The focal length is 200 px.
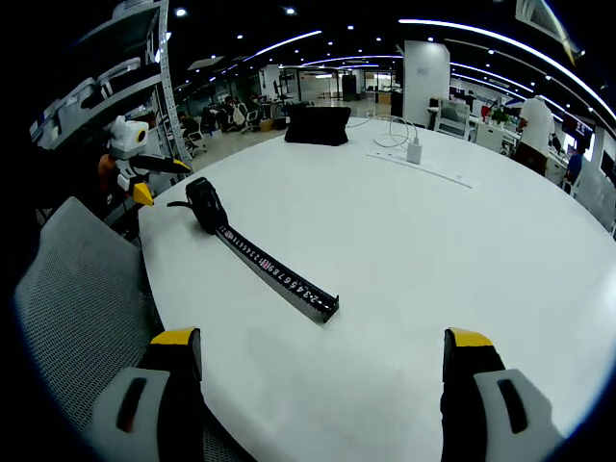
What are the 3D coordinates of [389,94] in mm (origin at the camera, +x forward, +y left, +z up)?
(4851, -2233, 4309)

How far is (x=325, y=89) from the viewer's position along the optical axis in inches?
197.88

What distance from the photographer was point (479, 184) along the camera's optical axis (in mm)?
389

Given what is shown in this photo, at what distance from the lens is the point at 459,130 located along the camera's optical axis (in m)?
2.03

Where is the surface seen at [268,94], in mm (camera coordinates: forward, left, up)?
(4759, 1376, 4077)

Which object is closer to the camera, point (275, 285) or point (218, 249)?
point (275, 285)

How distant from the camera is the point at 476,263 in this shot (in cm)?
22.1

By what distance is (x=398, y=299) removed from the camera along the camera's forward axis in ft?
0.66

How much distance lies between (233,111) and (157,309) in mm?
5554

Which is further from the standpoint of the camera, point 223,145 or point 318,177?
point 223,145

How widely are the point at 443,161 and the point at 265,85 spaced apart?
638.6 cm

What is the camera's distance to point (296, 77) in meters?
4.77

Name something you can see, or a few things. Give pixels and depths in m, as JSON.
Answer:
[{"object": "blade", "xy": [280, 277], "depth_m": 0.226}]

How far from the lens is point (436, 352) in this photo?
0.493 ft

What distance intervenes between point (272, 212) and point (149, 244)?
0.27 meters

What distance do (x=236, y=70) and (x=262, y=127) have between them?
277.2 cm

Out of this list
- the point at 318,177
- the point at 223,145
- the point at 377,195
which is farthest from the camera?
the point at 223,145

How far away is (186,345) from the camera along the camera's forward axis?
2.48 inches
